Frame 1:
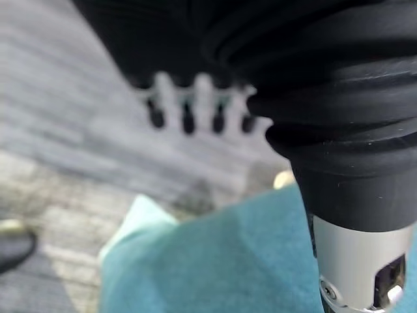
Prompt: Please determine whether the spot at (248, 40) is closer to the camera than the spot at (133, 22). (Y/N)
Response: Y

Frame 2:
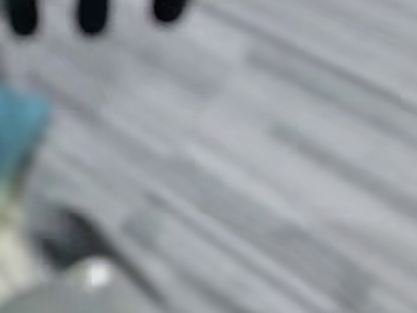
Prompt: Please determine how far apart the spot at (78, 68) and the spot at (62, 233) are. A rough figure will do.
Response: My estimate is 221 millimetres.

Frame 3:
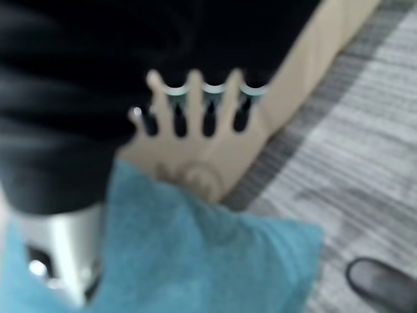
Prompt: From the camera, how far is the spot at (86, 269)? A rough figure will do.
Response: The camera is 92 millimetres from the spot at (86, 269).

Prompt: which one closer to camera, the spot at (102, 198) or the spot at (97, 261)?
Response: The spot at (102, 198) is closest.

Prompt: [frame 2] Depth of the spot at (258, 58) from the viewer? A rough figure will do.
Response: Somewhere near 675 millimetres.

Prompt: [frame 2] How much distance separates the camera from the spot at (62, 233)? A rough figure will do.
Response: Somewhere near 604 millimetres.

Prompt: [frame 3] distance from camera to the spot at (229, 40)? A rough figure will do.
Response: Roughly 67 millimetres.

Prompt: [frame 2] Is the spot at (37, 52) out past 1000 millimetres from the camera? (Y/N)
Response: N

